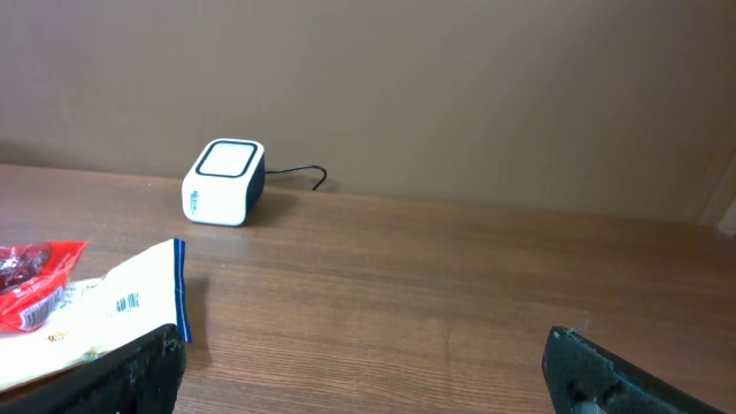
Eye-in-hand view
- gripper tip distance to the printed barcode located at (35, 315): 311 mm.
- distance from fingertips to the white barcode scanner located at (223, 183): 445 mm.
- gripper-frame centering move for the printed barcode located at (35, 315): Left by 248 mm, then down by 119 mm.
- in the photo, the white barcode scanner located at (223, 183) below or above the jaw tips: Above.
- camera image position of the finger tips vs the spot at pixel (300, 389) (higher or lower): Higher.
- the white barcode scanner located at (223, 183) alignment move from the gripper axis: Left by 189 mm, then down by 107 mm.
